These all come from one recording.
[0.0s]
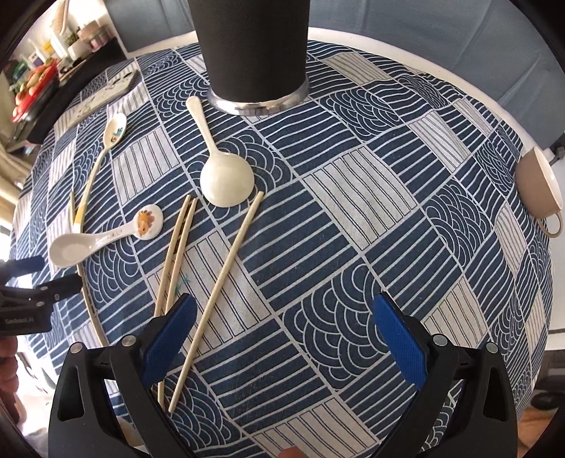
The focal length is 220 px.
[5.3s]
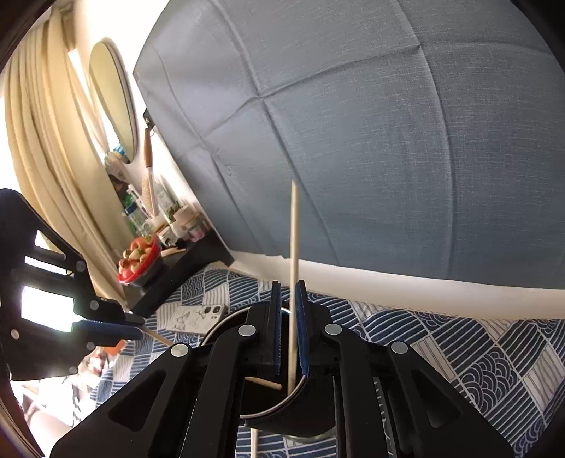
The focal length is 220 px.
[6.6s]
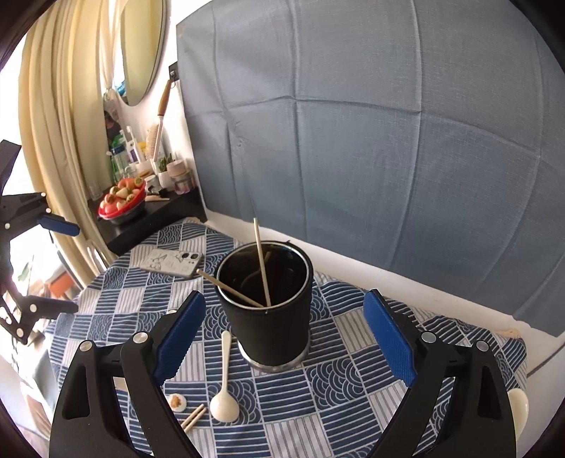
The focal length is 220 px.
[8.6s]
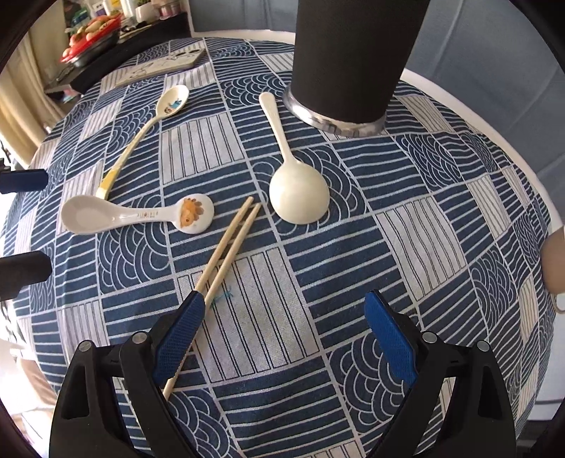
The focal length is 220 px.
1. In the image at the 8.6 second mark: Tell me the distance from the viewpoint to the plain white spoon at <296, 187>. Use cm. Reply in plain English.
Relative to the camera, the plain white spoon at <296, 187> sits at a depth of 14.4 cm.
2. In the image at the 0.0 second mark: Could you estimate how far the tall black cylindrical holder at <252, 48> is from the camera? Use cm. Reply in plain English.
The camera sees the tall black cylindrical holder at <252, 48> at a depth of 12.8 cm.
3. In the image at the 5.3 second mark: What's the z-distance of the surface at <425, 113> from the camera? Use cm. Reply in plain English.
The depth of the surface at <425, 113> is 15.4 cm.
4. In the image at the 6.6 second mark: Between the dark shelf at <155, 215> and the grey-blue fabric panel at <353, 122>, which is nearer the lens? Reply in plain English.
Depth-wise, of the grey-blue fabric panel at <353, 122> and the dark shelf at <155, 215>, the nearer is the grey-blue fabric panel.
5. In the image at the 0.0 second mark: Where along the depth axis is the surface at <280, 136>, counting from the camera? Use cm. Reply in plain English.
From the lens, the surface at <280, 136> is about 18.3 cm away.
